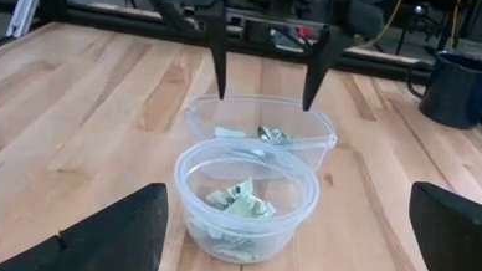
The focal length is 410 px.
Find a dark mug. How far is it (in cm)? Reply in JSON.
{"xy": [460, 86], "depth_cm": 57.2}
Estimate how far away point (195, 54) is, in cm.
67.7
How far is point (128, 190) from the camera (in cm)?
34.1
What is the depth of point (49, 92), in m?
0.467
